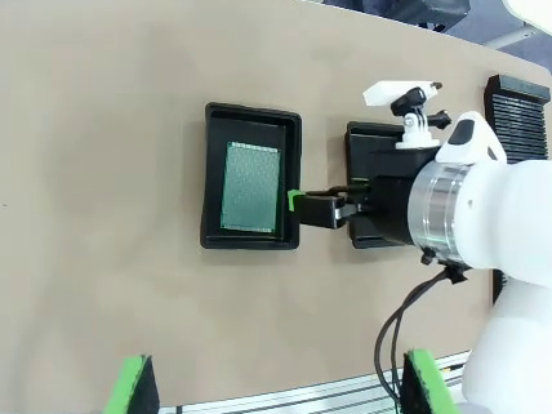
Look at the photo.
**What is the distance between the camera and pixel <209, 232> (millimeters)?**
615 millimeters

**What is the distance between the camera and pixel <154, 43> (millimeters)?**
594 millimeters

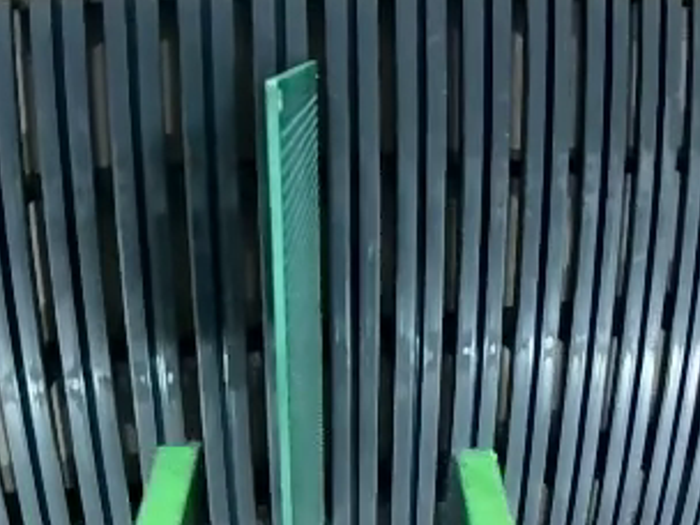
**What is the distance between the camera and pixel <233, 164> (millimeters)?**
179 millimeters

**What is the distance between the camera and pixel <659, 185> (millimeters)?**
204 millimeters

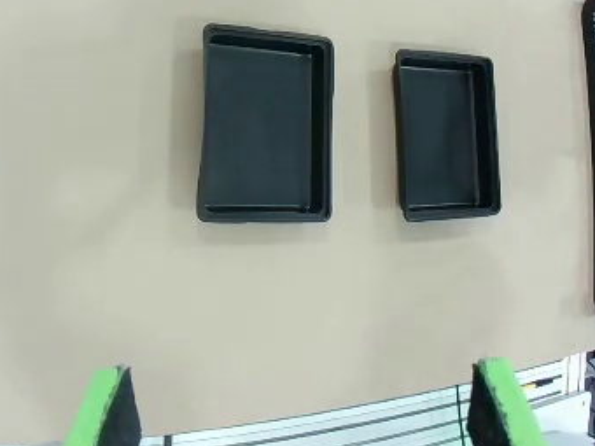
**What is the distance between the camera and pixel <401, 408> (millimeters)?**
880 millimeters

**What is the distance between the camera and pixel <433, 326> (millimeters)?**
730 millimeters

